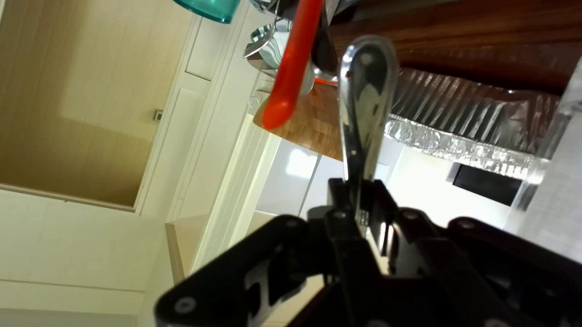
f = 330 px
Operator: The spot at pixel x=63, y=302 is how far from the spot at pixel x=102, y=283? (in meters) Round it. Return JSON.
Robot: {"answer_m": 0.2}
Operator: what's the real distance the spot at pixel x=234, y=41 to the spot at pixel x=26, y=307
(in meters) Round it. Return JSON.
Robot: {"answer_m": 2.0}
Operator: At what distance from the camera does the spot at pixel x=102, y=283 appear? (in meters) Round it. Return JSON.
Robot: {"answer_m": 2.1}
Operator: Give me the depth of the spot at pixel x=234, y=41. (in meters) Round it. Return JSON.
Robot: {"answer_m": 2.0}
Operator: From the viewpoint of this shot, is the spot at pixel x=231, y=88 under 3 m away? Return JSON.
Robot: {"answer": true}
